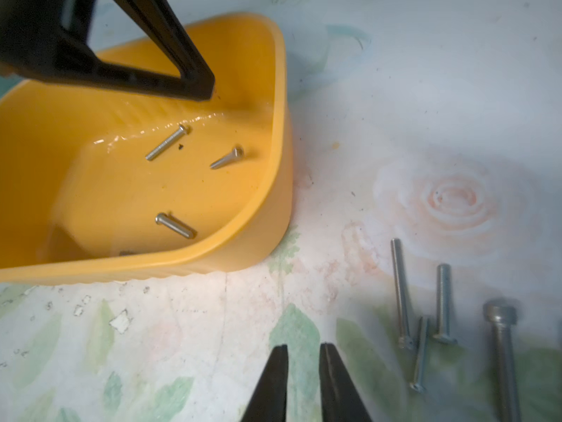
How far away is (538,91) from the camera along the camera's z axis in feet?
0.507

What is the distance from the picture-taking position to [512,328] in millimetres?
109

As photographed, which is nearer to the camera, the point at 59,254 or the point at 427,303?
the point at 427,303

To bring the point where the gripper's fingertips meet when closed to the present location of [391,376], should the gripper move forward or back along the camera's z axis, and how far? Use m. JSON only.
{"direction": "forward", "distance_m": 0.022}

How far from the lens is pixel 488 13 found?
0.195 meters

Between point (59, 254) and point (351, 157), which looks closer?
point (351, 157)

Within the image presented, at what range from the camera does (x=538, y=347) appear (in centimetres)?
10.3

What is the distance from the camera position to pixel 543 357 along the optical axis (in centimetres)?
10.1

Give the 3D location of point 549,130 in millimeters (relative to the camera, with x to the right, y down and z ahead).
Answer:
(173, -48, 142)

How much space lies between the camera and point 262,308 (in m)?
0.148

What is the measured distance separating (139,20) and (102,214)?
17.1cm

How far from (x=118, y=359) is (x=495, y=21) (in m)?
0.375

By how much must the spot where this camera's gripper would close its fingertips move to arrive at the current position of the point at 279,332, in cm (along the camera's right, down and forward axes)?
(-0.8, 1.4, 4.6)

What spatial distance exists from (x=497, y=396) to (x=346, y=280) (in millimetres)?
84

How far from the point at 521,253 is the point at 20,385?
332mm

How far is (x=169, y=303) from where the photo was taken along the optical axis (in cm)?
16.8

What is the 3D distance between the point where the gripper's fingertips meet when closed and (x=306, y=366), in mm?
44

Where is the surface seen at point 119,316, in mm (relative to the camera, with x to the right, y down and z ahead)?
(-114, 71, 175)

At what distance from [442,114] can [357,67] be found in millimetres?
85

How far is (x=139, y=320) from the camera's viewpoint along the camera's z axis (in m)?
0.169

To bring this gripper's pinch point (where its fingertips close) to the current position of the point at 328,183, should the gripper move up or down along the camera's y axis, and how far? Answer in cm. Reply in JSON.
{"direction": "up", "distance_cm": 7.2}

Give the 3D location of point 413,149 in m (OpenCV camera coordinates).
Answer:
(0.095, -0.041, 0.163)

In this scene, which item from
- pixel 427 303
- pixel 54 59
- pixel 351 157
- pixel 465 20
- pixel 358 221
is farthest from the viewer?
pixel 465 20

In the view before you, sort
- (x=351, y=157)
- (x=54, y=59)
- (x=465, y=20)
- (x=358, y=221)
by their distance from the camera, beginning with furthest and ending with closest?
(x=465, y=20) → (x=351, y=157) → (x=358, y=221) → (x=54, y=59)

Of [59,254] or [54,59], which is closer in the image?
[54,59]

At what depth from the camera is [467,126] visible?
0.159 metres

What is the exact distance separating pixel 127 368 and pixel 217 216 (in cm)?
10.8
